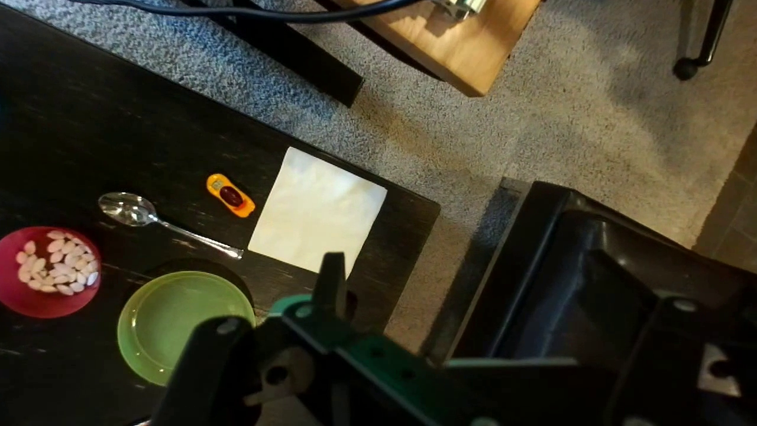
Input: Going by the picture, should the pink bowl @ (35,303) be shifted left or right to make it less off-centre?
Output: right
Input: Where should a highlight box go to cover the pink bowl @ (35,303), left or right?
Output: left
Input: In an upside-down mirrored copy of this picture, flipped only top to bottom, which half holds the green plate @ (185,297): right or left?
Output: left
